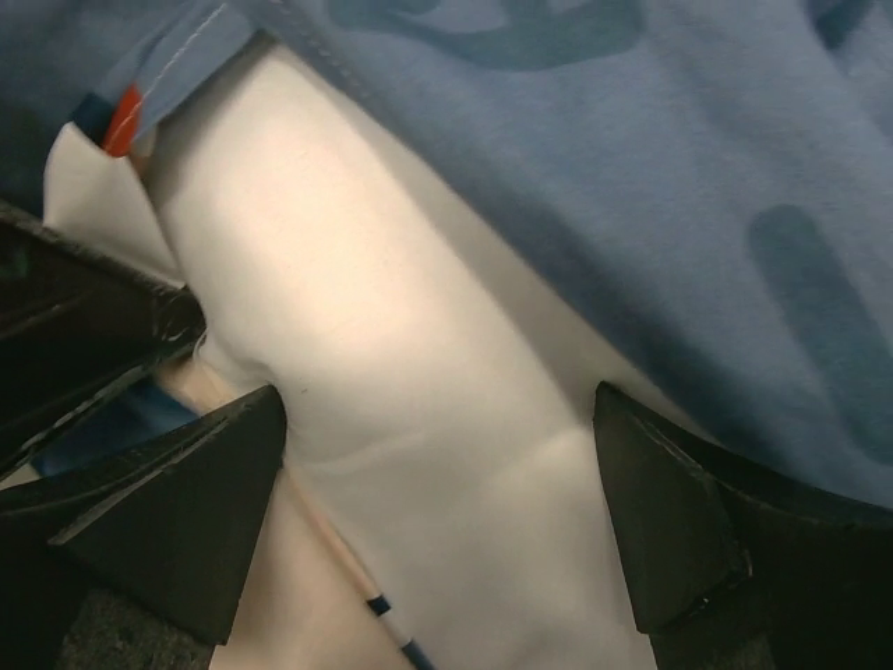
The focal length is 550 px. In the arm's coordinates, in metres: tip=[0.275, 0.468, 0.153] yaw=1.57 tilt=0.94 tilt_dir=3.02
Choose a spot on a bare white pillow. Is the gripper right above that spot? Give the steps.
Bare white pillow: at (419, 391)
Spot straight below the gripper: (438, 400)
Gap right in the image ≈ -0.007 m
Gap up in the image ≈ 0.003 m
Image right, in the arm's axes = (cos(yaw), sin(yaw)) = (cos(1.57), sin(1.57)) = (0.001, 1.000)
Image up, in the arm's axes = (-sin(yaw), cos(yaw)) = (-1.000, 0.001)
Move = gap right · image right + gap up · image up = -0.007 · (0.001, 1.000) + 0.003 · (-1.000, 0.001) = (-0.003, -0.007) m
New position = tip + move = (0.275, 0.468) + (-0.003, -0.007) = (0.272, 0.461) m
Length of the move = √((-0.003)² + (-0.007)²) = 0.008 m
Lined up (within 0.02 m)? 0.008 < 0.02, so yes
